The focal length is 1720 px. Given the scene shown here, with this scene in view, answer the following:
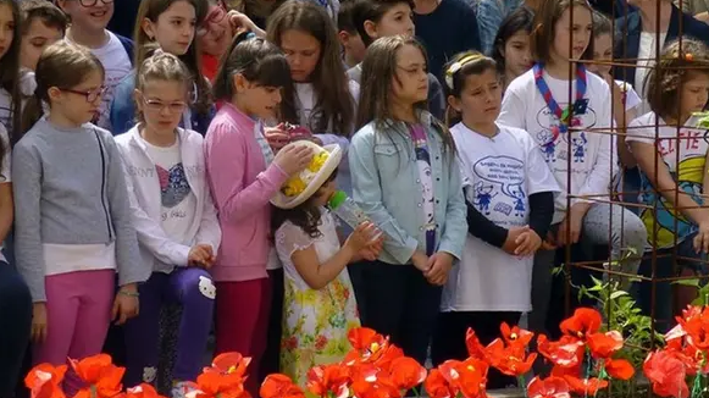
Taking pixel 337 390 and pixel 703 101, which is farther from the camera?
pixel 703 101

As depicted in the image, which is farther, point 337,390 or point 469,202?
point 469,202

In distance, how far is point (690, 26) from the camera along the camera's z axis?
855 cm

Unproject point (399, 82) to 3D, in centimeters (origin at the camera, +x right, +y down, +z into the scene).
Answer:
(19, -48, 712)

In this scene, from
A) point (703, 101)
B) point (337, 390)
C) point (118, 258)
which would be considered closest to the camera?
point (337, 390)

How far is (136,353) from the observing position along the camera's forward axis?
6.62 meters

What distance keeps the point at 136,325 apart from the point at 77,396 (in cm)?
189

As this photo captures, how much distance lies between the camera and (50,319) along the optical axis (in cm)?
631

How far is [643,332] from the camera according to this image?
21.9 ft

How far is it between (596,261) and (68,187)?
86.0 inches

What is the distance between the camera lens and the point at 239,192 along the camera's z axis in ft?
22.0

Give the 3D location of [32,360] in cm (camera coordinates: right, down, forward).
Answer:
(-121, 61, 644)

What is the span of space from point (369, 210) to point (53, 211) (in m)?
1.34

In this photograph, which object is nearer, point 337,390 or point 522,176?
point 337,390

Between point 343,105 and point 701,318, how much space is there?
7.01 feet

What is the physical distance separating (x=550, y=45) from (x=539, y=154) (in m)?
0.58

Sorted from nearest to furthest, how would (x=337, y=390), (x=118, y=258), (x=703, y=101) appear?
(x=337, y=390) → (x=118, y=258) → (x=703, y=101)

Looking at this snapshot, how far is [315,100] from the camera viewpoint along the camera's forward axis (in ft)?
23.8

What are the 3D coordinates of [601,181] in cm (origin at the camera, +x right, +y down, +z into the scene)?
(110, -8, 767)

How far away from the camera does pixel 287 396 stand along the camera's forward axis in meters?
4.82

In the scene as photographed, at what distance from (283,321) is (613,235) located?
5.19 ft

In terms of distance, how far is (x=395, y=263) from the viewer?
23.1ft

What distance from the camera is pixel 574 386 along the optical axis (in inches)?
210
